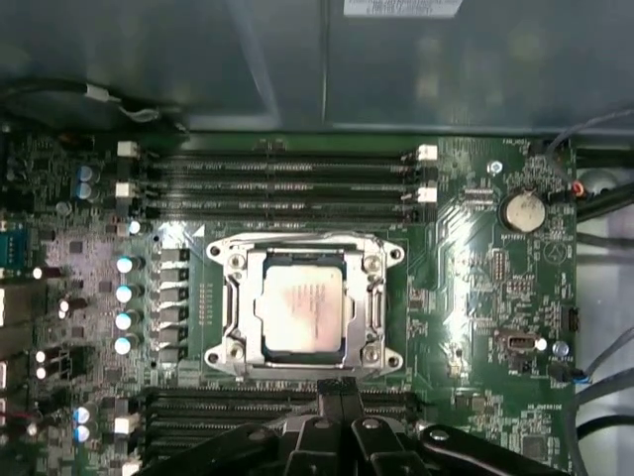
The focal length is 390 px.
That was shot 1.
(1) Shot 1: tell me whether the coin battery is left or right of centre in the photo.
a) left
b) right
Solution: b
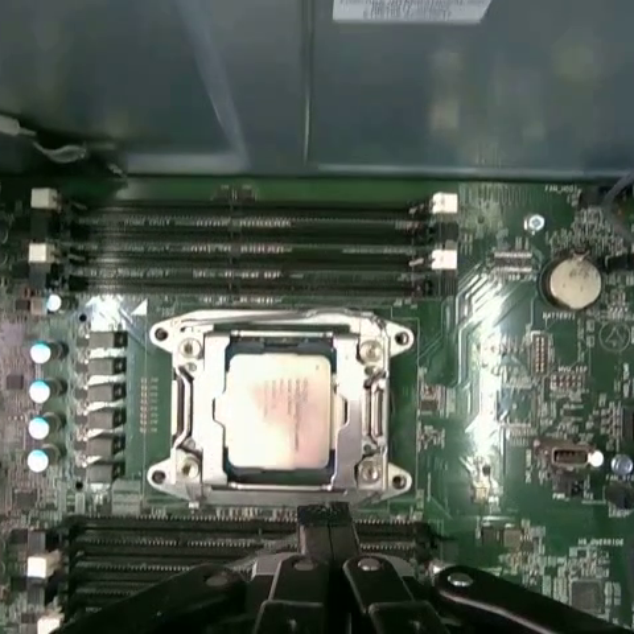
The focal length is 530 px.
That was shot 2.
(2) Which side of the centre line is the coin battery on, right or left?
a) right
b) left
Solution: a
